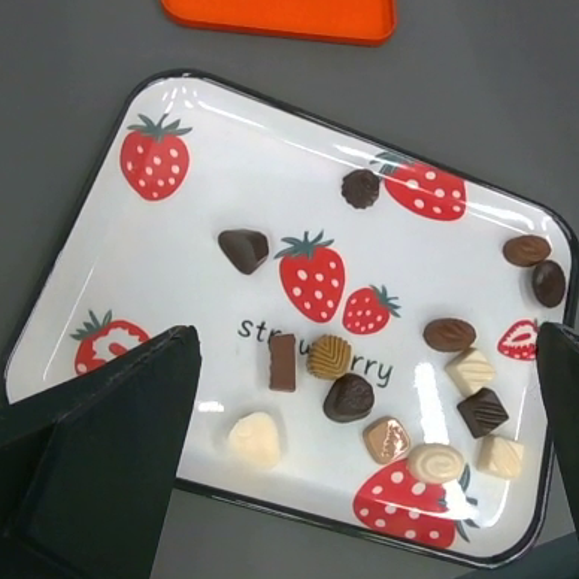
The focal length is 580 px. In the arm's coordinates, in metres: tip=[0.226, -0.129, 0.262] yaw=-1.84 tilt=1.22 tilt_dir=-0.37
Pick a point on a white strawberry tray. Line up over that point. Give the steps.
White strawberry tray: at (208, 158)
Going straight down, the gripper lands at: (267, 413)
Gap right in the image ≈ -0.052 m
Gap up in the image ≈ 0.170 m
Image right, in the arm's axes = (cos(yaw), sin(yaw)) = (cos(-1.84), sin(-1.84)) = (-0.266, -0.964)
Image up, in the arm's axes = (-sin(yaw), cos(yaw)) = (0.964, -0.266)
Move = gap right * image right + gap up * image up = -0.052 * (-0.266, -0.964) + 0.170 * (0.964, -0.266) = (0.178, 0.005) m
Target = tip + move = (0.226, -0.129) + (0.178, 0.005) = (0.404, -0.124) m
Length of the move = sqrt(0.178^2 + 0.005^2) = 0.178 m
Lined up already (within 0.02 m)? 0.178 >= 0.02, so no
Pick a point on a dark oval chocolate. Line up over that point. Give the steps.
Dark oval chocolate: at (549, 284)
Going straight down, the gripper lands at: (267, 413)
Gap right in the image ≈ 0.202 m
Gap up in the image ≈ 0.096 m
Image right, in the arm's axes = (cos(yaw), sin(yaw)) = (cos(-1.84), sin(-1.84)) = (-0.266, -0.964)
Image up, in the arm's axes = (-sin(yaw), cos(yaw)) = (0.964, -0.266)
Move = gap right * image right + gap up * image up = 0.202 * (-0.266, -0.964) + 0.096 * (0.964, -0.266) = (0.039, -0.220) m
Target = tip + move = (0.226, -0.129) + (0.039, -0.220) = (0.265, -0.349) m
Length of the move = sqrt(0.039^2 + (-0.220)^2) = 0.223 m
Lined up already (within 0.02 m)? 0.223 >= 0.02, so no
